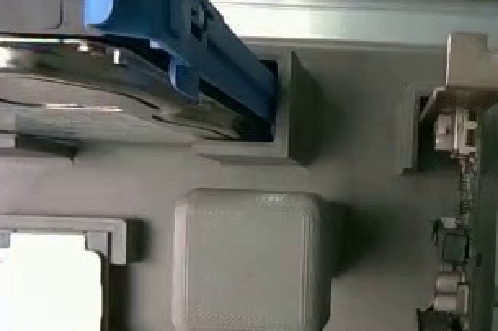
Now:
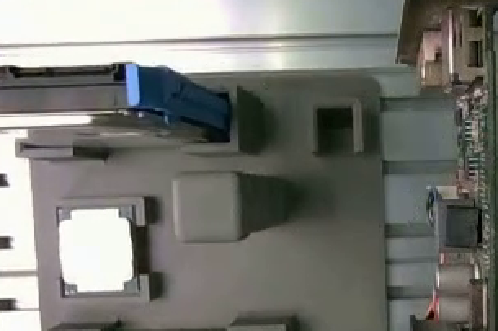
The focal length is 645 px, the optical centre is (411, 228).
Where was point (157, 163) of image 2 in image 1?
[154, 169]
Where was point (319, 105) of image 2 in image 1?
[420, 93]
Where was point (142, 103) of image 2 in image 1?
[120, 23]
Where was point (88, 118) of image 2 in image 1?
[7, 53]
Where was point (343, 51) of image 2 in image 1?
[451, 18]
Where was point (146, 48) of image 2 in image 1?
out of view
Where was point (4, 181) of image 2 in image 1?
out of view
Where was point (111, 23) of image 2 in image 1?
out of view
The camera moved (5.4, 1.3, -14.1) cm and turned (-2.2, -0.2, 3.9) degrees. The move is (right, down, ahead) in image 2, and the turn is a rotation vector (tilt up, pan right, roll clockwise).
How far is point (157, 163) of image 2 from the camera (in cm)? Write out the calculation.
Match in image 1: (154, 169)
Lens distortion: small
Corrected for the turn = (154, 169) rotated by (2.2, 0.2, -3.9) degrees = (151, 162)
Disparity in x = 151 - 157 = -6 px, too small to triangulate
Depth by eye ≈ 39.6 cm
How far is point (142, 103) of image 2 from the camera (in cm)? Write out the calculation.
Match in image 1: (120, 23)
Lens distortion: small
Corrected for the turn = (120, 23) rotated by (2.2, 0.2, -3.9) degrees = (105, 16)
Disparity in y = 16 - 103 = -87 px
Pixels from centre = 16 - 228 = -212 px
Depth = (focal length × move down - pixels from centre × move ahead) / disparity = (645 × 1.3 - (-212) × (-14.1)) / (-87) = (838.5 - 2989.2) / (-87) = -2150.7 / (-87) = 24.7 cm
